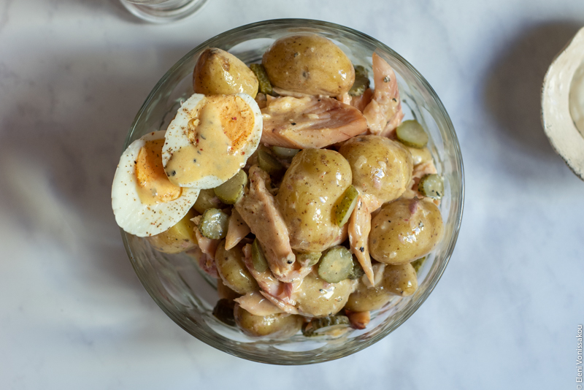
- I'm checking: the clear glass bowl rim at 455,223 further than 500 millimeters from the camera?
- no
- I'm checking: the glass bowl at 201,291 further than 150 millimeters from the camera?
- yes
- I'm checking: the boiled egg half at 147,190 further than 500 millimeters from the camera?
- no
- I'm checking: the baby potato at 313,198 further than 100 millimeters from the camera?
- yes
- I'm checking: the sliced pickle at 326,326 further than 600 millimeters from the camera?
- no
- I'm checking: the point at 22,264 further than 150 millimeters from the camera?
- yes
